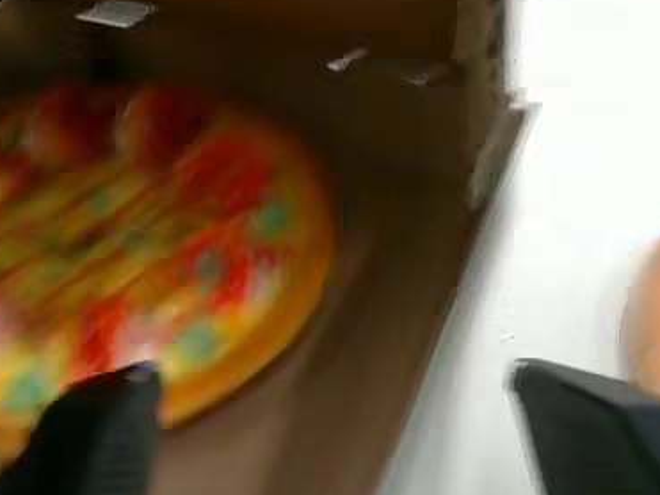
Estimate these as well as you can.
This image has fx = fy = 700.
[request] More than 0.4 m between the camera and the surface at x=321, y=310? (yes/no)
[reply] no
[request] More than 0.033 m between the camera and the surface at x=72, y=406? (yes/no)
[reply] yes
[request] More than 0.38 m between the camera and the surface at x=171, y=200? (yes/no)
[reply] no
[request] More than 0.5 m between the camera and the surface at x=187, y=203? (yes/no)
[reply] no
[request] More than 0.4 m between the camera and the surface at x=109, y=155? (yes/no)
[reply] no
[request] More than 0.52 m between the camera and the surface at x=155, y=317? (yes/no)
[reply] no
